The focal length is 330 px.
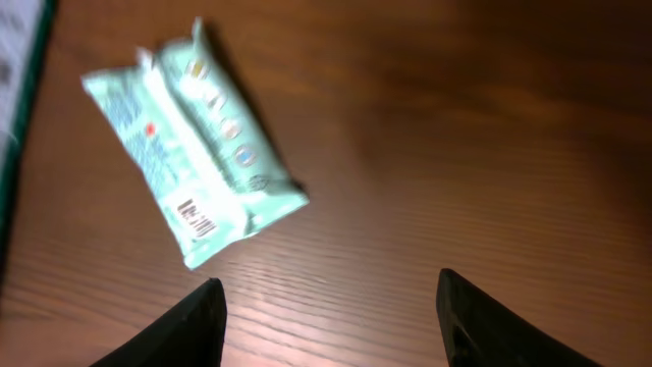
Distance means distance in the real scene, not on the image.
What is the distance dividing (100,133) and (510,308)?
293 millimetres

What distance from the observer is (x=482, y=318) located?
0.225ft

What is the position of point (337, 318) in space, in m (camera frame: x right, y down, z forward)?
(0.010, 0.089, 0.215)

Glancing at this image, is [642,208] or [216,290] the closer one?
[216,290]

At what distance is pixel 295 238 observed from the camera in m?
0.215

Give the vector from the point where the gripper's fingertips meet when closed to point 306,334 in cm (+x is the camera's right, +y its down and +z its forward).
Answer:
(-1.1, 6.6, 12.3)

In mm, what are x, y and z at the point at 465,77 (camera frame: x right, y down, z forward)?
(86, -63, 200)

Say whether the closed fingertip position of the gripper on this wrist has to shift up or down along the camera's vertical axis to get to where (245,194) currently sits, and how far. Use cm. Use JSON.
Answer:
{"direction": "up", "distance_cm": 2.8}

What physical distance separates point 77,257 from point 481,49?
0.301 m

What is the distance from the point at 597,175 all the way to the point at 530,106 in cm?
5.8

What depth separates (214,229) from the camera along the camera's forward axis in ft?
0.648

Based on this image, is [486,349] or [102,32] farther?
[102,32]

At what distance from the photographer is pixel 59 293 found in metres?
0.233

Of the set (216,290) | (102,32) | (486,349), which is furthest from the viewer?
(102,32)

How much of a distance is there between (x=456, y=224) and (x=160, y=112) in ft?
0.626

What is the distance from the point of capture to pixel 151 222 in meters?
0.224

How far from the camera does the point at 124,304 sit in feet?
0.751

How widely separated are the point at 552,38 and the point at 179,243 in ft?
0.844

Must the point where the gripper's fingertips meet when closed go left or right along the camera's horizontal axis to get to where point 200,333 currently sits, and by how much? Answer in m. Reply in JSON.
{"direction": "left", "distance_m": 0.029}

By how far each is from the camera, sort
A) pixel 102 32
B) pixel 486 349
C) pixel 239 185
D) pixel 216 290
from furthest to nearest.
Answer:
1. pixel 102 32
2. pixel 239 185
3. pixel 216 290
4. pixel 486 349

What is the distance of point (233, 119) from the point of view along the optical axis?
19.6cm

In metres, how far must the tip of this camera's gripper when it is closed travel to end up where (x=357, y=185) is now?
0.121

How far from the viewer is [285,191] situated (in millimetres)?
201

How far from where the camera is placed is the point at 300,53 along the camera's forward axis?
209 mm

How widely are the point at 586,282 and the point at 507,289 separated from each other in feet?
0.151

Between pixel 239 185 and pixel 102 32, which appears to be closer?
pixel 239 185

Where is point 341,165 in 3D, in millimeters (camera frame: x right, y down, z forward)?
(12, -10, 210)
